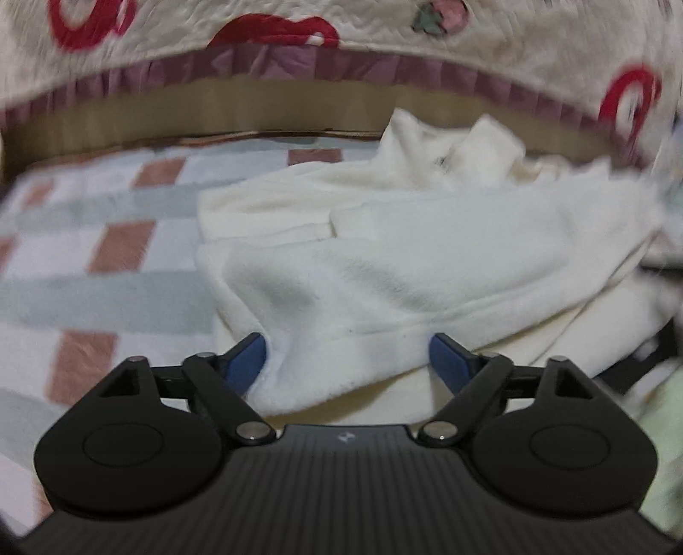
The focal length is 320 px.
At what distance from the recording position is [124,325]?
21.4 cm

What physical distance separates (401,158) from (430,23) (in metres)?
0.208

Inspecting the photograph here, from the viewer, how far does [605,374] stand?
20.2cm

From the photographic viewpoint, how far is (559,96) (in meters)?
0.393

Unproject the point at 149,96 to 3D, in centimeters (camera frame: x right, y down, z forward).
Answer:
(-28.5, -24.8, 35.6)

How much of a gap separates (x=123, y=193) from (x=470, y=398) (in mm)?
415

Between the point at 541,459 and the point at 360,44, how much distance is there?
0.443m

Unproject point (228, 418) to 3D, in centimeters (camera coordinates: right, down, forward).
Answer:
(-2.8, 3.7, 6.8)

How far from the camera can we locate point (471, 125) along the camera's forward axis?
0.447 meters

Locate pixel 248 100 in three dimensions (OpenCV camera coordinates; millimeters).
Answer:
(-135, -232, 394)

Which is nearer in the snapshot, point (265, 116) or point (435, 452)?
point (435, 452)

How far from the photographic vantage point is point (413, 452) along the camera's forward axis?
5.7 centimetres

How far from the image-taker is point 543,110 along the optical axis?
0.414m

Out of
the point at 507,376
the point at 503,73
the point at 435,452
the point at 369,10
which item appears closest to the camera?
the point at 435,452

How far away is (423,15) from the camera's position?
1.031ft

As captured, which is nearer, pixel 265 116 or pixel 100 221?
pixel 100 221

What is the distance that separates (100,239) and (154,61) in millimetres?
240

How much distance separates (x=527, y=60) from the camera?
0.353m

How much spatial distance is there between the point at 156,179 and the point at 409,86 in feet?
1.187

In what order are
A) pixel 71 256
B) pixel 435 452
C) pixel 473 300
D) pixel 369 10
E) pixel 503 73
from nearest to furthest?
pixel 435 452 < pixel 473 300 < pixel 71 256 < pixel 369 10 < pixel 503 73

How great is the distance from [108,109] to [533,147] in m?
0.724

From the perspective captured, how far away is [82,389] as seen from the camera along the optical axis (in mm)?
169

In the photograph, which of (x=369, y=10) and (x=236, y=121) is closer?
(x=369, y=10)
